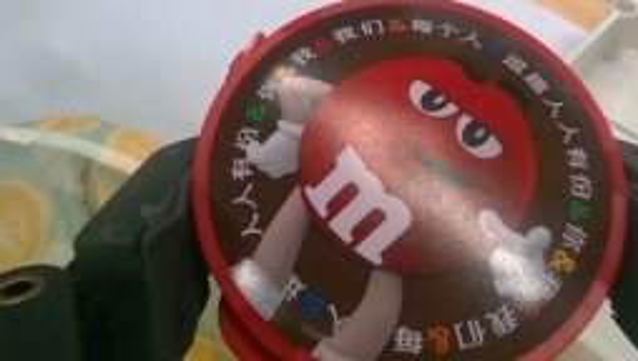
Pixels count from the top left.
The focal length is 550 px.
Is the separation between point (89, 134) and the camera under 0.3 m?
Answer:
Yes
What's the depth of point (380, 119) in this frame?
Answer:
0.083 m
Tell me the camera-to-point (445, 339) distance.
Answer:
0.074 m
